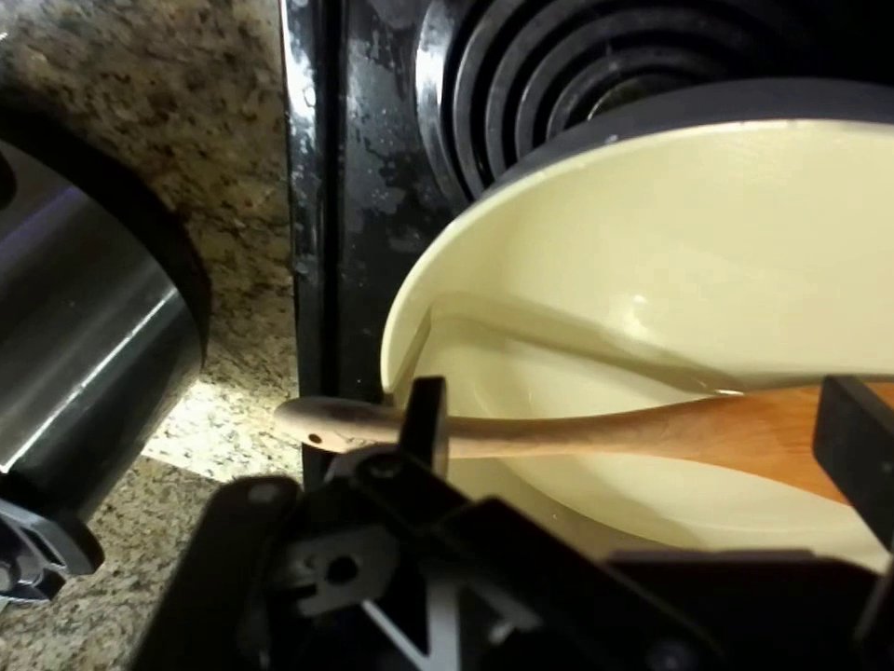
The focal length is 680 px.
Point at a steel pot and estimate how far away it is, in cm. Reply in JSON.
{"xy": [86, 307], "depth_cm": 35.6}
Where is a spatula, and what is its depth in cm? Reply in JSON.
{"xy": [728, 429], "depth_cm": 28.5}
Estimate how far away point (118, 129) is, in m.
0.385
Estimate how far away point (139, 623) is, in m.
0.580
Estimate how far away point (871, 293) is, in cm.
24.8
